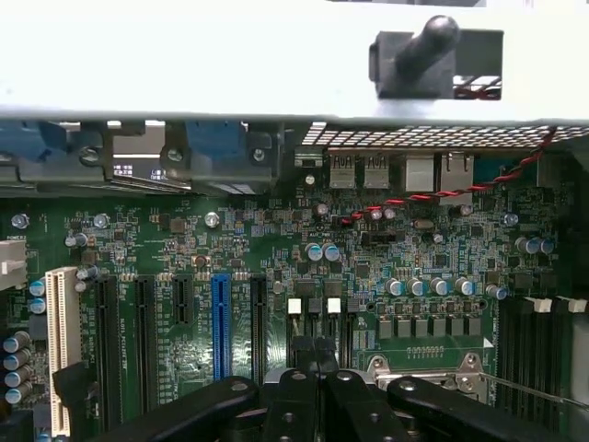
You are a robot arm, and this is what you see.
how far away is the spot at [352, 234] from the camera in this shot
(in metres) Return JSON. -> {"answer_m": 0.203}
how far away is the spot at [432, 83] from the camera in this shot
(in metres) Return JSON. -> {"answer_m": 0.051}
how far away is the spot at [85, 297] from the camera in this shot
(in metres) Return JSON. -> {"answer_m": 0.195}
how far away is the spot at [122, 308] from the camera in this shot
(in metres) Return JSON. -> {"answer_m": 0.197}
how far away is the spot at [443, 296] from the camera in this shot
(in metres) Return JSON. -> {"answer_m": 0.209}
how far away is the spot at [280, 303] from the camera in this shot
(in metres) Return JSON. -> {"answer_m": 0.201}
